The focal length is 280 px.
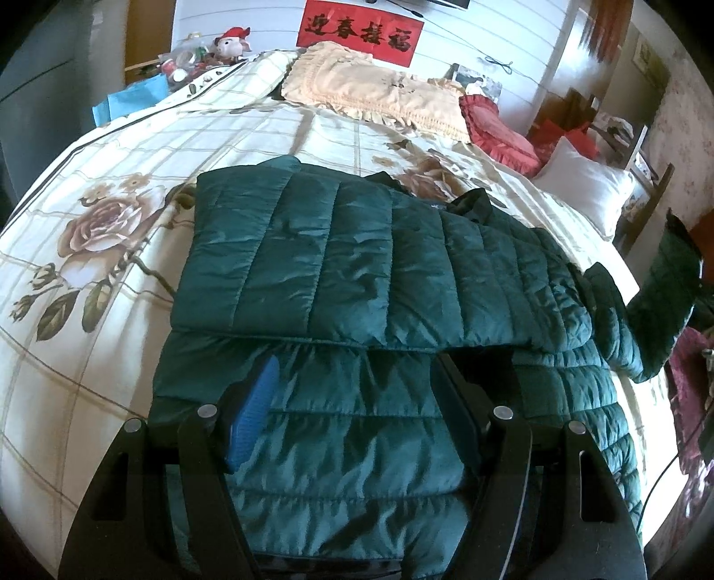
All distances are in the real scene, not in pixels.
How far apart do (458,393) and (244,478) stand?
11.1 centimetres

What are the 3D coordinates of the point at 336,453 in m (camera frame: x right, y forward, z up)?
(-0.009, 0.124, -0.083)

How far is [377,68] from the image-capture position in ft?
2.48

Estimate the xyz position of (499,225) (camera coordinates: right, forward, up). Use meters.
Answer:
(0.186, 0.307, 0.085)

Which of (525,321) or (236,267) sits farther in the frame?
(525,321)

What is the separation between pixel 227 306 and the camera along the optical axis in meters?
0.15

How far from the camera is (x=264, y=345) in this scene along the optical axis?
155 mm

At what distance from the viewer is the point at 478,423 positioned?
0.07 m

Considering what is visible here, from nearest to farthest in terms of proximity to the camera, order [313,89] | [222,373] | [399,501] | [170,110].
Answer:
[399,501] < [222,373] < [170,110] < [313,89]

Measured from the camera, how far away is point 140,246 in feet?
0.68

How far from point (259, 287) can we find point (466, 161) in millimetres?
576

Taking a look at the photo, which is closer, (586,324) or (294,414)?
(294,414)

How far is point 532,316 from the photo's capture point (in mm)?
198

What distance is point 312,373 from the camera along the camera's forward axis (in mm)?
151

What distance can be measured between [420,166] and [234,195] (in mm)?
351

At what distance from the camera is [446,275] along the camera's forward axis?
192mm

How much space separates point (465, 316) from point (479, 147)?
0.85 meters
